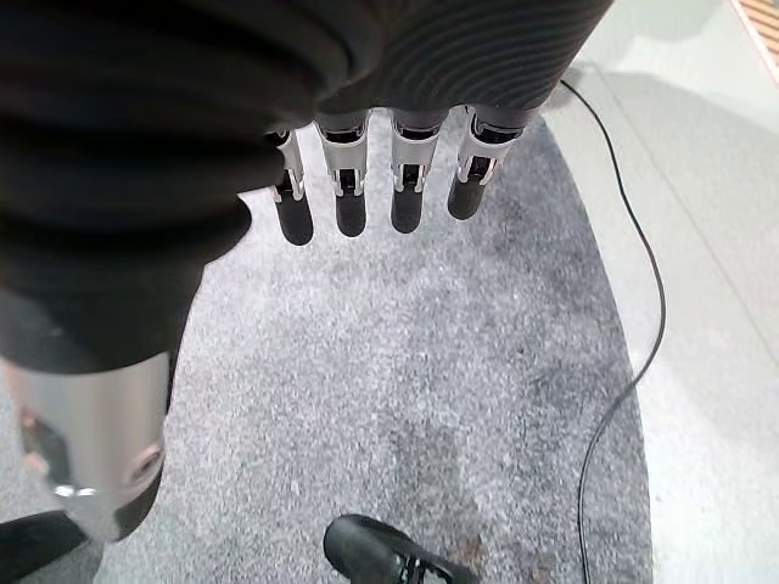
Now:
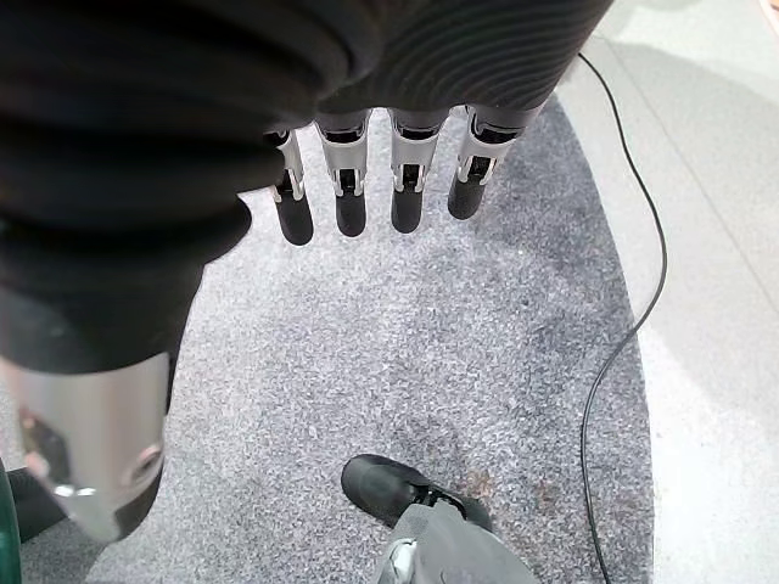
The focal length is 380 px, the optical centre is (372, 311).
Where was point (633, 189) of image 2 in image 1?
[631, 235]
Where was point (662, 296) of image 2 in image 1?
[661, 348]
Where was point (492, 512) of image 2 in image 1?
[483, 581]
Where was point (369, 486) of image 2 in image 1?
[352, 552]
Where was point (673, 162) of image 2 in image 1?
[671, 207]
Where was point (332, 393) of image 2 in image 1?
[317, 444]
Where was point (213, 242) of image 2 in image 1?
on the gripper
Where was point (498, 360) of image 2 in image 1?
[492, 413]
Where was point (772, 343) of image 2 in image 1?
[773, 400]
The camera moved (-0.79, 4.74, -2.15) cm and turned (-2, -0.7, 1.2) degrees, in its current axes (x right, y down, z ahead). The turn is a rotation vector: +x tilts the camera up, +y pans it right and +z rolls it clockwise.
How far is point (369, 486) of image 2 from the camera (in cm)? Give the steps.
In image 1: (352, 552)
Lens distortion: small
Corrected for the turn = (352, 552) rotated by (2, 0.7, -1.2) degrees = (362, 534)
Disparity in y = 534 - 486 = 48 px
Pixels from centre = 534 - 311 = 223 px
Depth = (focal length · move down - pixels from centre · move ahead) / disparity = (380 · 4.74 - 223 · (-2.15)) / 48 = (1801.2 - (-479.45)) / 48 = 2280.65 / 48 = 47.5 cm
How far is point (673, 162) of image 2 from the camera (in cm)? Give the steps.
In image 1: (671, 207)
Lens distortion: small
Corrected for the turn = (671, 207) rotated by (2, 0.7, -1.2) degrees = (679, 185)
Disparity in y = 185 - 162 = 23 px
Pixels from centre = 185 - 311 = -126 px
Depth = (focal length · move down - pixels from centre · move ahead) / disparity = (380 · 4.74 - (-126) · (-2.15)) / 23 = (1801.2 - 270.9) / 23 = 1530.3 / 23 = 66.5 cm
